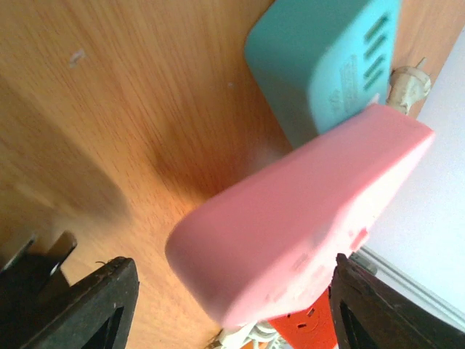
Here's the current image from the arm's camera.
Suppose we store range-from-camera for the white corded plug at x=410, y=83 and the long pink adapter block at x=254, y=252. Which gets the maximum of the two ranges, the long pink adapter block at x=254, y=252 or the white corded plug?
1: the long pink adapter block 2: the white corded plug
2
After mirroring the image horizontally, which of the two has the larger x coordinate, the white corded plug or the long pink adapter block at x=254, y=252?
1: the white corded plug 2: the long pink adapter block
2
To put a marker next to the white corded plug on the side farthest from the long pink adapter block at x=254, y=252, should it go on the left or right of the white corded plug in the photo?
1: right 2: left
1
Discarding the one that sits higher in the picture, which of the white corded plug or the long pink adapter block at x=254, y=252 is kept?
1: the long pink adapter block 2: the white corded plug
1
